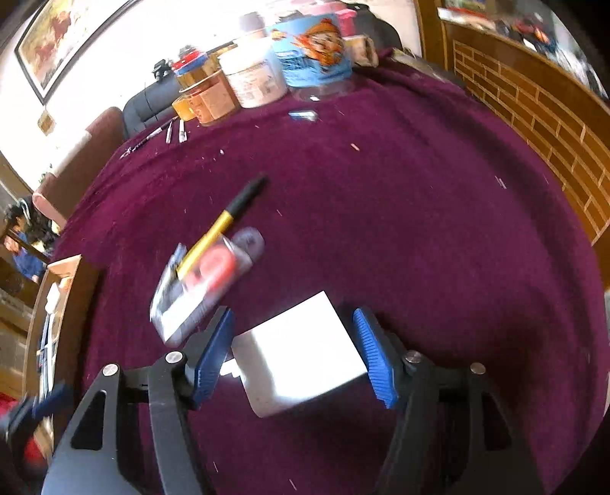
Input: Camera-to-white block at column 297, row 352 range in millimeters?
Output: That's 103 millimetres.
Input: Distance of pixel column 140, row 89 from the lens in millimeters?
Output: It's 1129 millimetres away.
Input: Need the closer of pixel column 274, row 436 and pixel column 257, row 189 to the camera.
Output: Pixel column 274, row 436 is in front.
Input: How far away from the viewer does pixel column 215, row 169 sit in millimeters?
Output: About 250 millimetres from the camera.
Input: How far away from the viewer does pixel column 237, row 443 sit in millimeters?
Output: Depth: 100 millimetres.
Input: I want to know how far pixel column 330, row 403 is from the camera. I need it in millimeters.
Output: The depth is 103 millimetres.
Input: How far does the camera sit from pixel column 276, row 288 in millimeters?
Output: The depth is 149 millimetres.
